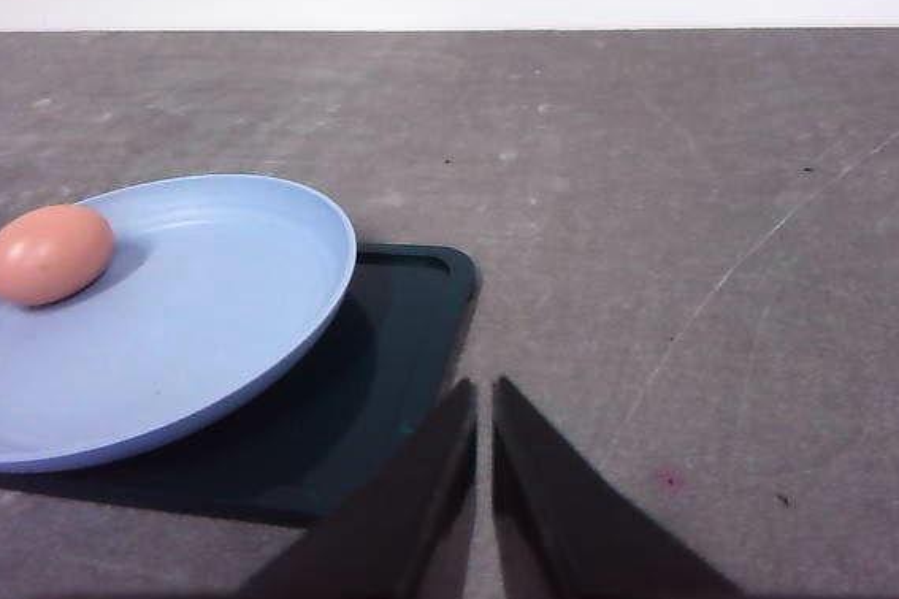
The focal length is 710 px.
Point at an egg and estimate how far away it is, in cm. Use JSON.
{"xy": [53, 249], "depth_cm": 33.3}
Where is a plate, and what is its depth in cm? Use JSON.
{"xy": [225, 278], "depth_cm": 35.9}
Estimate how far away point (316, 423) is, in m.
0.283
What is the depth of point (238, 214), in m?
0.394
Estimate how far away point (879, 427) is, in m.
0.270
